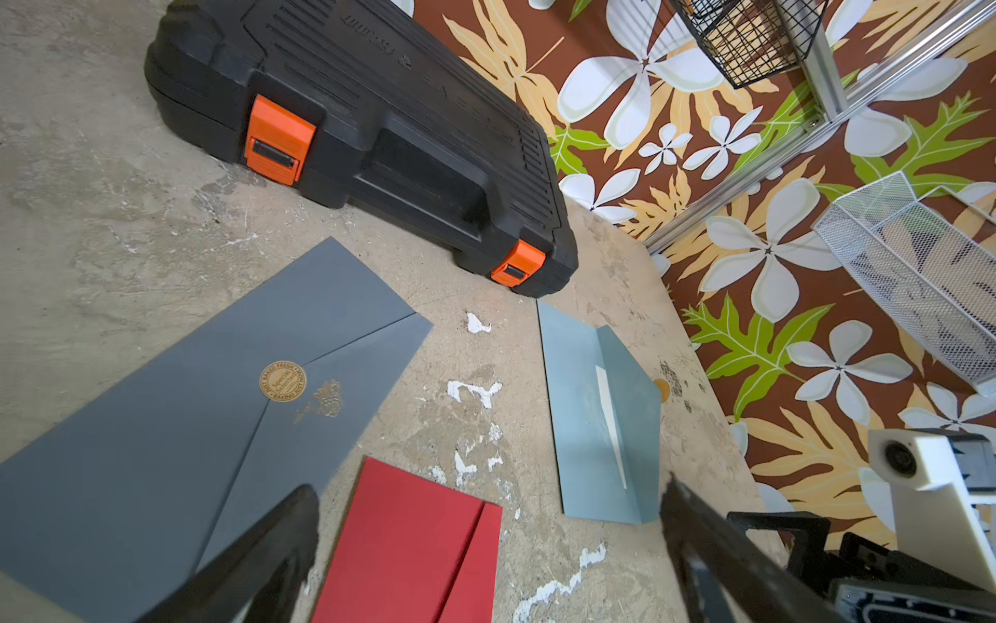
camera to the red envelope at column 413, row 567 distance pls
Round it.
0.21 m.
Alignment to the red envelope at column 413, row 567, two components please: lateral and vertical. Round it.
Left: 0.05 m, then down: 0.14 m.
Must the jaws be moved left so they line up with the round seal at column 281, row 379?
Yes.
Report the depth value at the round seal at column 281, row 379. Round it.
0.21 m.
